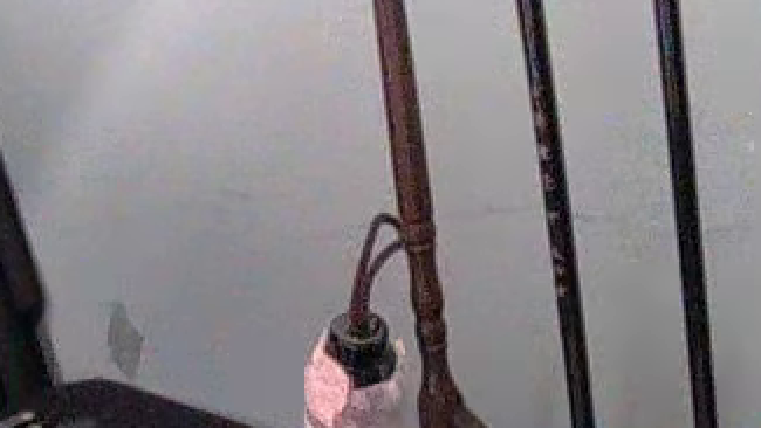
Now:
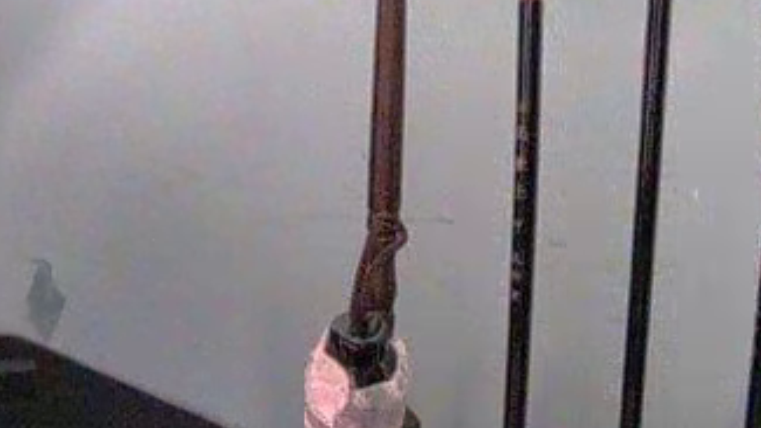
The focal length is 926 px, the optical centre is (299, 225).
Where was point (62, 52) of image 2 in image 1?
[99, 96]
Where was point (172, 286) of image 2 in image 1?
[240, 312]
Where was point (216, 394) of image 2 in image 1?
[299, 414]
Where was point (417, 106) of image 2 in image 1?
[450, 97]
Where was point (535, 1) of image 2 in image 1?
out of view
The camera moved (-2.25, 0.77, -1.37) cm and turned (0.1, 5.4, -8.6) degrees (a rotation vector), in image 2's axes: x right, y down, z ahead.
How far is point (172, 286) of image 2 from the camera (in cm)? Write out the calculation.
Match in image 1: (240, 312)
Lens distortion: small
Without the rotation = (240, 312) rotated by (-0.1, -5.4, 8.6) degrees = (139, 298)
Shift in x = 139 - 172 = -33 px
Pixels from centre = 139 - 299 = -160 px
Depth = (focal length × move right - pixels from centre × move ahead) / shift = (926 × (-2.25) - (-160) × (-1.37)) / (-33) = (-2083.5 - 219.2) / (-33) = -2302.7 / (-33) = 69.8 cm
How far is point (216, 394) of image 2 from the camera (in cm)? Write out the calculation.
Match in image 1: (299, 414)
Lens distortion: small
Without the rotation = (299, 414) rotated by (-0.1, -5.4, 8.6) degrees = (183, 408)
Shift in x = 183 - 216 = -33 px
Pixels from centre = 183 - 299 = -116 px
Depth = (focal length × move right - pixels from centre × move ahead) / shift = (926 × (-2.25) - (-116) × (-1.37)) / (-33) = (-2083.5 - 158.92) / (-33) = -2242.42 / (-33) = 68.0 cm
